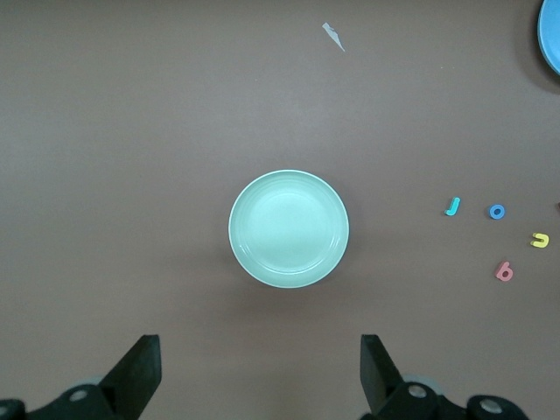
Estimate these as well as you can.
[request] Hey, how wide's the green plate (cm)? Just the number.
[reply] 19.7
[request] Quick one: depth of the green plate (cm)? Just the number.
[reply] 57.7
